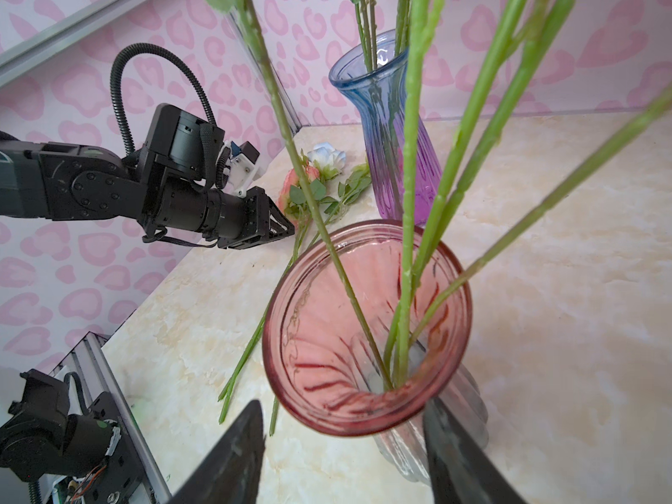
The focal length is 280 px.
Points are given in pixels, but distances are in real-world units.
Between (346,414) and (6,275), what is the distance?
2.465 feet

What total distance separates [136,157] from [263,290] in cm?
25.5

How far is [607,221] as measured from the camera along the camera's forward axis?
1.038 feet

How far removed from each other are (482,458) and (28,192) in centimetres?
35.9

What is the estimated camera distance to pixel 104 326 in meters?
0.664

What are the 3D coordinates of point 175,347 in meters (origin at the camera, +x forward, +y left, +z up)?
(0.494, 0.278, -0.156)

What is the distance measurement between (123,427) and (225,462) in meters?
0.499

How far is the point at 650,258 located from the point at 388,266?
30.5cm

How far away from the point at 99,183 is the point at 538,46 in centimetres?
33.6

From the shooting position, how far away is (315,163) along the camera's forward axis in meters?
0.601

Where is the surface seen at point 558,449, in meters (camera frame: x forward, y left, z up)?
(0.225, -0.182, -0.152)

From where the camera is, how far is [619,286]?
0.900 ft

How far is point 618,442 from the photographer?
0.213 meters

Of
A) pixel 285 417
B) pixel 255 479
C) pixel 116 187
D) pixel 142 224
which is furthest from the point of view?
pixel 285 417

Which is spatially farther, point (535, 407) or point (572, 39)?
point (572, 39)

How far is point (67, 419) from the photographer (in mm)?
366

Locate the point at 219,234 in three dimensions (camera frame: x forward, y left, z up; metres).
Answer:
(0.376, 0.153, 0.021)

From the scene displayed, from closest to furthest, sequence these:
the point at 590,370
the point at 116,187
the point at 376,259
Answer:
the point at 376,259 < the point at 590,370 < the point at 116,187

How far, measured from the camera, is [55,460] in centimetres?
34.3

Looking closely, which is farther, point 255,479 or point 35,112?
point 35,112

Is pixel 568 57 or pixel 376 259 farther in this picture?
pixel 568 57

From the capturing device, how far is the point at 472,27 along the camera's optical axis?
0.462m

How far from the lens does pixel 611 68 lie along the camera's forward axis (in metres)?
0.400
